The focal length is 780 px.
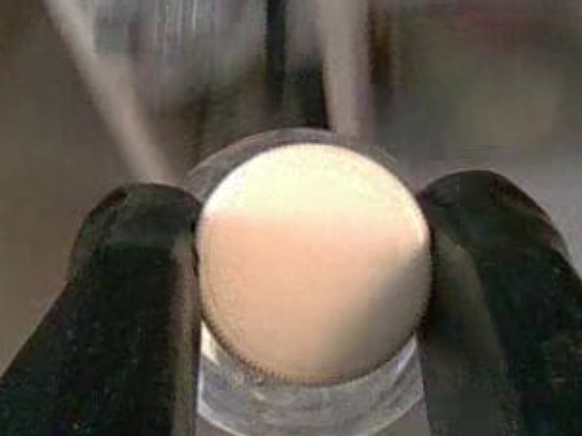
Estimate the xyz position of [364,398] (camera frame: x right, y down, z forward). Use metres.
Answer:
(0.010, 0.024, 0.107)

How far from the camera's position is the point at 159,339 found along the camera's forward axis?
0.067m

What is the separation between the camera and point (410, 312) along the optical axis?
0.287 feet

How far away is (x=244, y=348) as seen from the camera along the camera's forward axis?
0.087 m

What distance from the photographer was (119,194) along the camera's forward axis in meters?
0.094

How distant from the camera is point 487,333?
0.070 metres

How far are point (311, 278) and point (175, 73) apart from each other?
14.03 inches

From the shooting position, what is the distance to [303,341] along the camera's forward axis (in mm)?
87

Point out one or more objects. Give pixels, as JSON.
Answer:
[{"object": "small clear jar", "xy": [313, 293]}]

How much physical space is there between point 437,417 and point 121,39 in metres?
0.355

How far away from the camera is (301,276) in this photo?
8.8 cm

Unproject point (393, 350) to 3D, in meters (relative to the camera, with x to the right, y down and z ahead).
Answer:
(0.011, 0.014, 0.087)

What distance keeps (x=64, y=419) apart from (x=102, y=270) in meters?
0.020

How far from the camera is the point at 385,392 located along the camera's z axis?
0.108 meters
